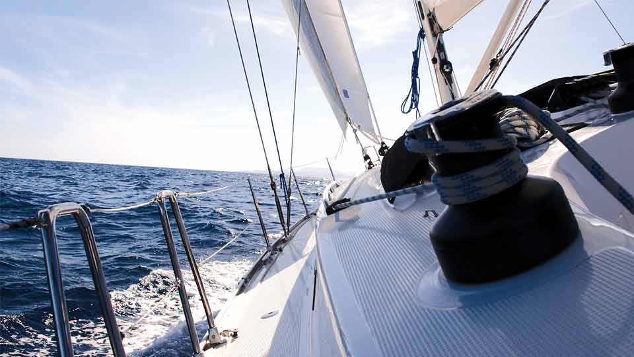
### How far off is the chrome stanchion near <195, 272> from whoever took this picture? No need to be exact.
196 cm.

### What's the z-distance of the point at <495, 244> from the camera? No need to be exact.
80 cm.

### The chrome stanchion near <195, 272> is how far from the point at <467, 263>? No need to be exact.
135 cm.

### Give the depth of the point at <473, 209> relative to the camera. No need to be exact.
82 cm.

